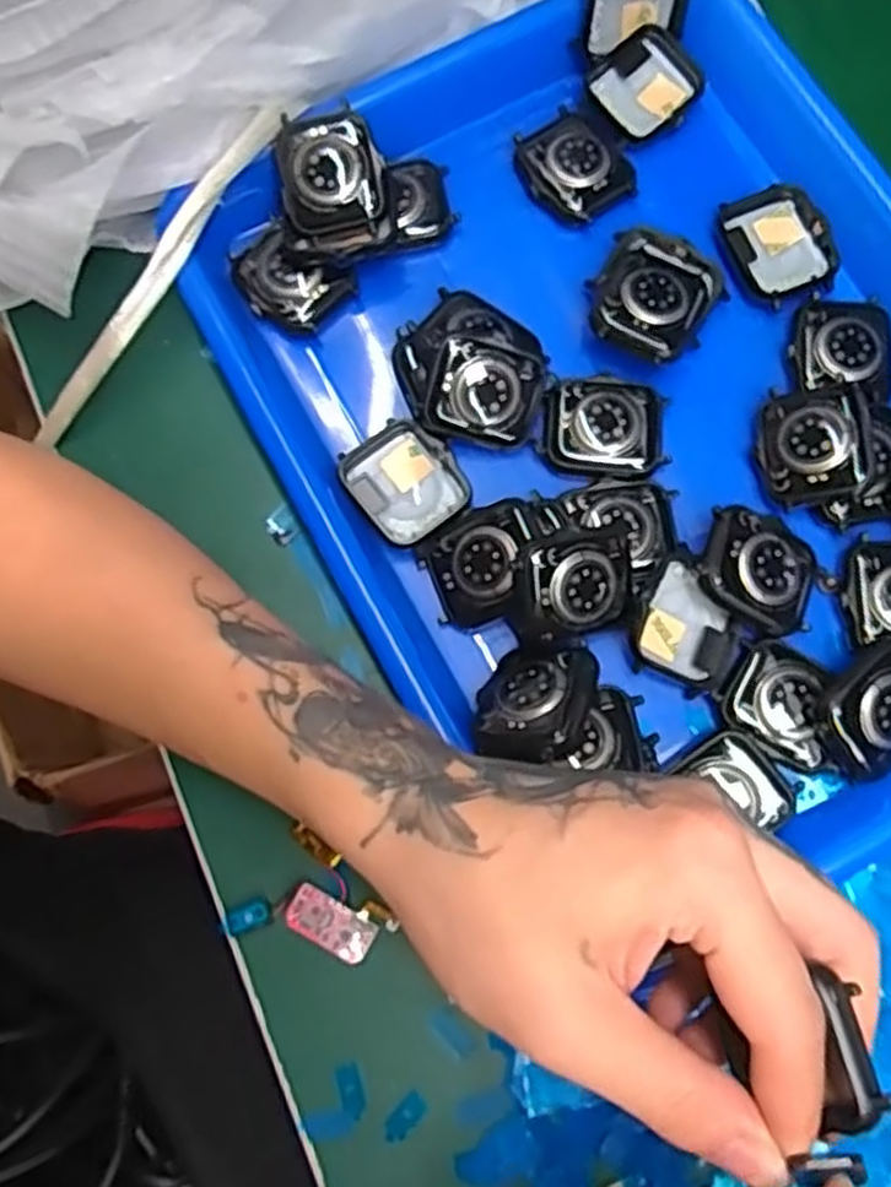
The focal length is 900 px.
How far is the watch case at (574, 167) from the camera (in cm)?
35.5
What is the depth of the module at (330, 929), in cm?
30.6
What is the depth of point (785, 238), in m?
0.344
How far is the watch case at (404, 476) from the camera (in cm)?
33.3
